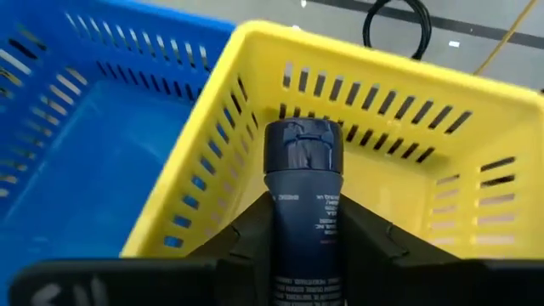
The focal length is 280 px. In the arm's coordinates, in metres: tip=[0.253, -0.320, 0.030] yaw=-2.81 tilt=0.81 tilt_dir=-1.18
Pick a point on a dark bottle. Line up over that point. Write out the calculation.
Dark bottle: pixel (303, 204)
Going straight down, the gripper lands at: (301, 202)
Offset right in the image ≈ 0.000 m
Offset up in the image ≈ -0.006 m
Image right, in the arm's axes = (cos(yaw), sin(yaw)) = (cos(-2.81), sin(-2.81)) = (-0.946, -0.326)
Image up, in the arm's axes = (-sin(yaw), cos(yaw)) = (0.326, -0.946)
Move = offset right × image right + offset up × image up = 0.000 × (-0.946, -0.326) + (-0.006) × (0.326, -0.946) = (-0.002, 0.006) m
Target = tip + move = (0.253, -0.320) + (-0.002, 0.006) = (0.251, -0.314) m
Distance to move = √((-0.002)² + 0.006²) = 0.006 m
Lined up before the move (within 0.02 m)? 0.006 < 0.02, so yes
